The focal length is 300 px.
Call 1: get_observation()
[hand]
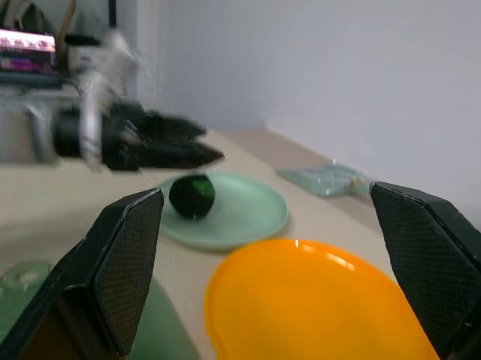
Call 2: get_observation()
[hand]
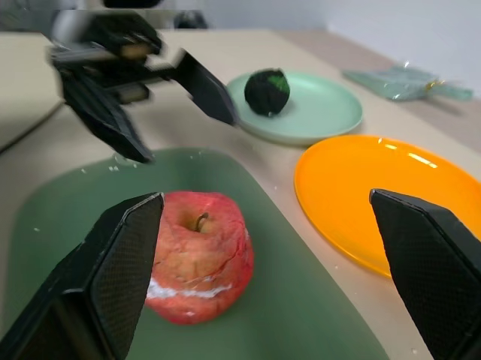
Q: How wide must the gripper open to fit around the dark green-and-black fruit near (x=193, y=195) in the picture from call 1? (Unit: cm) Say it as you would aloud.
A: six centimetres
